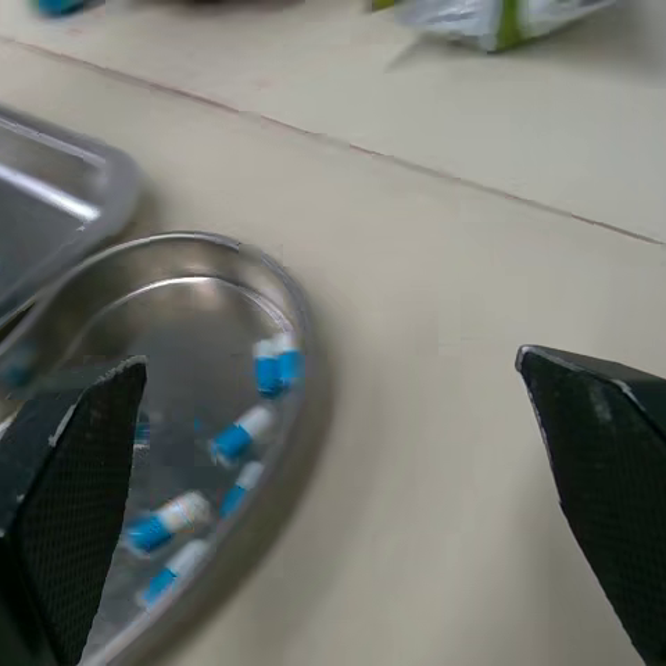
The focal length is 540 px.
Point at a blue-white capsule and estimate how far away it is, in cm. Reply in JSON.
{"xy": [179, 568], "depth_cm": 14.9}
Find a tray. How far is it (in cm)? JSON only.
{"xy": [22, 183], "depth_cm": 28.9}
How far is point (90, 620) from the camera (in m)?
0.072
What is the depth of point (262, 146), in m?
0.280
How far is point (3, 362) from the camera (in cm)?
18.7
